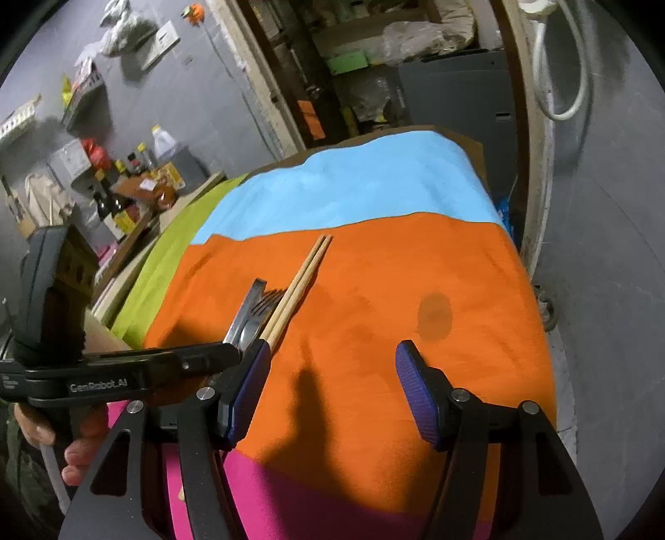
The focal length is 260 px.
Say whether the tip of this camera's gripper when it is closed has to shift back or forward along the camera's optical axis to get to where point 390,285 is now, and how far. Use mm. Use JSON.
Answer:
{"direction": "forward", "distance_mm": 34}

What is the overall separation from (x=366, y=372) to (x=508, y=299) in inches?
3.69

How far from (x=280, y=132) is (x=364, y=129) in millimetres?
1211

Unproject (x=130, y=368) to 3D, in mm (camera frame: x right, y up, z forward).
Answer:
(-100, -46, 93)

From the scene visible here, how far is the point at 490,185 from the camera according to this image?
0.911 m

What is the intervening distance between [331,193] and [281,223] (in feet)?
0.205

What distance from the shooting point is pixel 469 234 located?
0.163 meters

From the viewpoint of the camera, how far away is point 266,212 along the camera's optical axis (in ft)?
0.961

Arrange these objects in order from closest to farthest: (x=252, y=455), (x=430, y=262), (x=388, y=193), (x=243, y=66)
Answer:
(x=252, y=455) < (x=430, y=262) < (x=388, y=193) < (x=243, y=66)

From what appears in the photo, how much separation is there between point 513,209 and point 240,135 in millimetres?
995

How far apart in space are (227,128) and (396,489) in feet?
2.620

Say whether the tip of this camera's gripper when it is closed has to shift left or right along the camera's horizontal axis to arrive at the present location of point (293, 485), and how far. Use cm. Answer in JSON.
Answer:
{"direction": "left", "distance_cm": 1.9}

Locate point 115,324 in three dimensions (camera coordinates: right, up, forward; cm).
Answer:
(-34.2, -7.4, 29.5)

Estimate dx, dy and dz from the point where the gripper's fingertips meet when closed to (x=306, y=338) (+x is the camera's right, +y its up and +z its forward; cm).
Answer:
(-1.6, -0.3, 3.2)

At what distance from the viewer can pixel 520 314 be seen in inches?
4.54

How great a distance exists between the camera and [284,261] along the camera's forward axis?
0.224 metres

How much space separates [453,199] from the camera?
0.191m

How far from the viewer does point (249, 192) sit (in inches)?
13.35

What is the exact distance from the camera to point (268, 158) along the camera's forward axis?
0.662 m

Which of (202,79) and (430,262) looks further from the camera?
(202,79)

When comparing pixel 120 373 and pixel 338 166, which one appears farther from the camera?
pixel 338 166

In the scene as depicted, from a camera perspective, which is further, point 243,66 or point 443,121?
point 443,121

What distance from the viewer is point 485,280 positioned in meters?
0.137

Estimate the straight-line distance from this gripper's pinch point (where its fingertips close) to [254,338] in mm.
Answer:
64

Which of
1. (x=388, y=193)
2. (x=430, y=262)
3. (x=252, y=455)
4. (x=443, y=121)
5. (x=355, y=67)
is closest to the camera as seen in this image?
(x=252, y=455)

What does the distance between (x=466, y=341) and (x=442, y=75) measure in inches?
38.63

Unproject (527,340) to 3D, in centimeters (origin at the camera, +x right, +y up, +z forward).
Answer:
(10.8, -3.4, 10.5)
